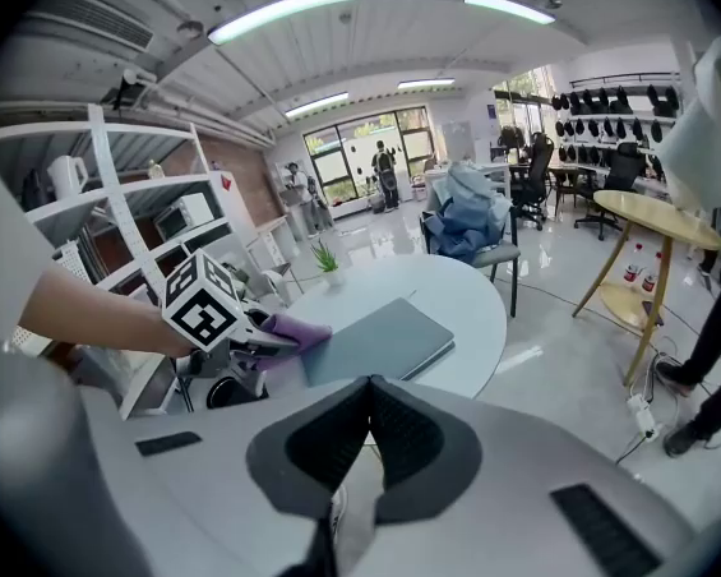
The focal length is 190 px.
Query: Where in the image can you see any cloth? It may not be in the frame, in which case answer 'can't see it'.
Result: (300, 329)
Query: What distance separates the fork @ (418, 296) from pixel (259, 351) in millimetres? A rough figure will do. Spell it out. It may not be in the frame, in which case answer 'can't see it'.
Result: can't see it
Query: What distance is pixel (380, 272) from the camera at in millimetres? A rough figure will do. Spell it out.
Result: Five hundred sixteen millimetres
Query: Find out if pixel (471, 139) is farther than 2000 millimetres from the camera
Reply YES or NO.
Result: YES
